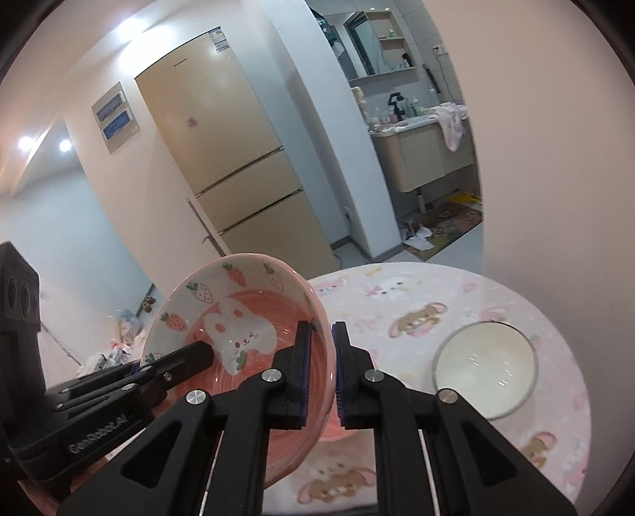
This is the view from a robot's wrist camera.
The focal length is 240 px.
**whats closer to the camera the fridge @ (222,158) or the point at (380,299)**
The point at (380,299).

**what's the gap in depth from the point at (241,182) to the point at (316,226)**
202 mm.

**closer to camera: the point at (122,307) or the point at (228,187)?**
The point at (228,187).

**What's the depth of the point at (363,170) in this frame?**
1334 mm.

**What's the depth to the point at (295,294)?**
128 mm.

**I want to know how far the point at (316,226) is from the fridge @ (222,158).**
626 mm.

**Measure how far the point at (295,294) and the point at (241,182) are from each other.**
1164 mm.

